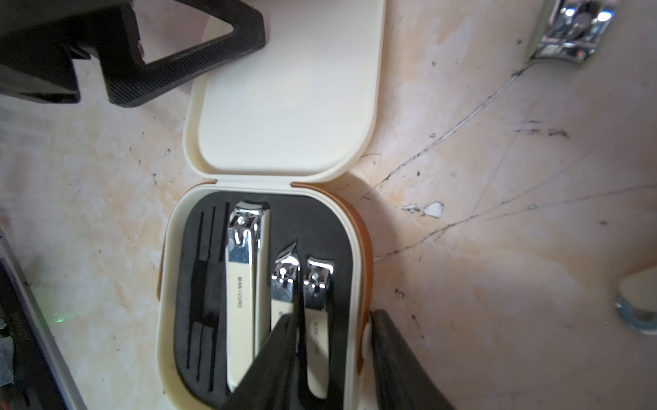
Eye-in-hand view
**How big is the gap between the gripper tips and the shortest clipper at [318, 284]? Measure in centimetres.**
Approximately 2 cm.

